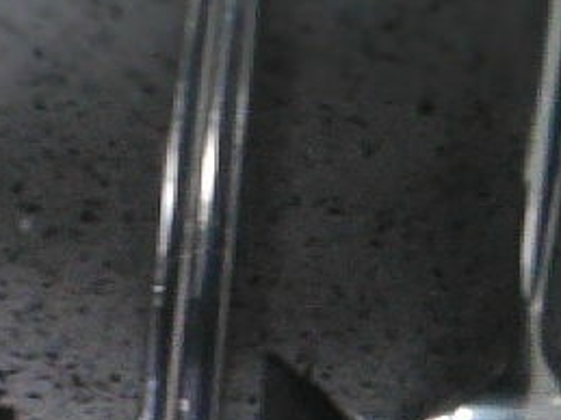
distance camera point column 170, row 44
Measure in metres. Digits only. 0.160
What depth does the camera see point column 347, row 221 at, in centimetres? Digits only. 17.3
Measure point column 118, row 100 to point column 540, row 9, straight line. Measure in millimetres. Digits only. 66
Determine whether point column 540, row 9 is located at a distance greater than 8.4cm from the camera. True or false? True
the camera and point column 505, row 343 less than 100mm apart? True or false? False
